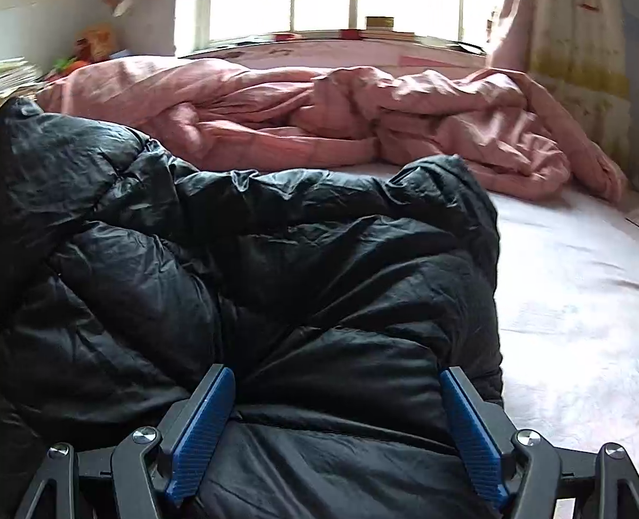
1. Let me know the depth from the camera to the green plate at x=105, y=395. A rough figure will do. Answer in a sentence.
I can't see the green plate here.
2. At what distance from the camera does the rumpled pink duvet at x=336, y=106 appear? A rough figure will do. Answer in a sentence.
The distance from the camera to the rumpled pink duvet at x=336, y=106 is 63 centimeters.
